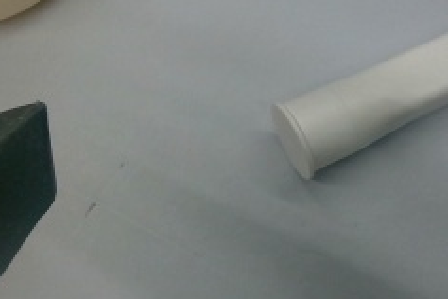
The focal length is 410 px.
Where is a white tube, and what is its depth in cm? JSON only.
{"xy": [405, 86], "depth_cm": 12.4}
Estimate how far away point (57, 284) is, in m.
0.13
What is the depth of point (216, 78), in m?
0.16
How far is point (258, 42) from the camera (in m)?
0.17
